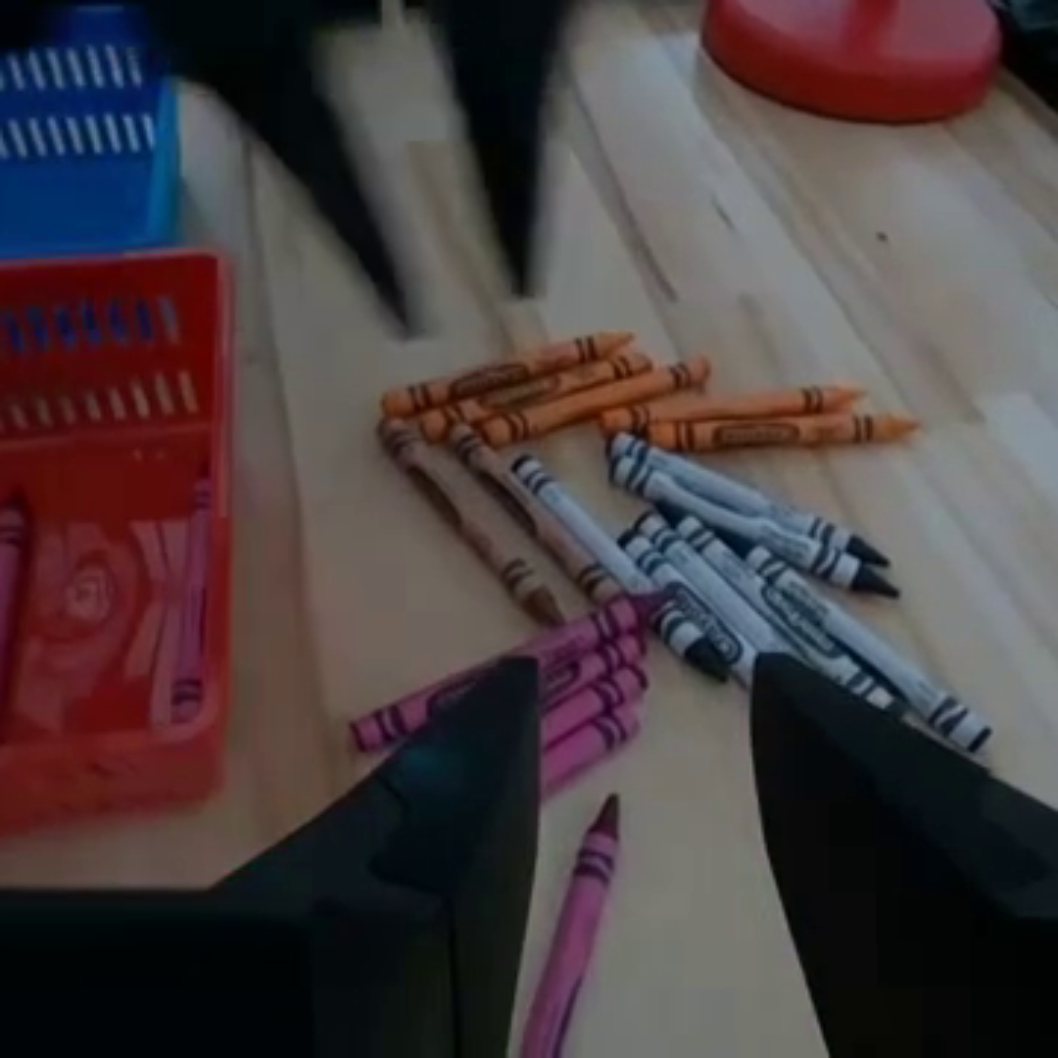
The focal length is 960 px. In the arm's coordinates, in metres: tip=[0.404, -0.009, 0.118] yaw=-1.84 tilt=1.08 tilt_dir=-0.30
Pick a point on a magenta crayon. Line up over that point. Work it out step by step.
Magenta crayon: at (589, 886)
Spot straight below the gripper: (574, 999)
Gap right in the image ≈ 0.004 m
Gap up in the image ≈ 0.023 m
Image right, in the arm's axes = (cos(yaw), sin(yaw)) = (cos(-1.84), sin(-1.84)) = (-0.266, -0.964)
Image up, in the arm's axes = (-sin(yaw), cos(yaw)) = (0.964, -0.266)
Move = gap right × image right + gap up × image up = 0.004 × (-0.266, -0.964) + 0.023 × (0.964, -0.266) = (0.021, -0.010) m
Target = tip + move = (0.404, -0.009) + (0.021, -0.010) = (0.425, -0.019) m
Length of the move = √(0.021² + (-0.010)²) = 0.023 m
Lined up before moving (within 0.02 m)? 0.023 ≥ 0.02, so no
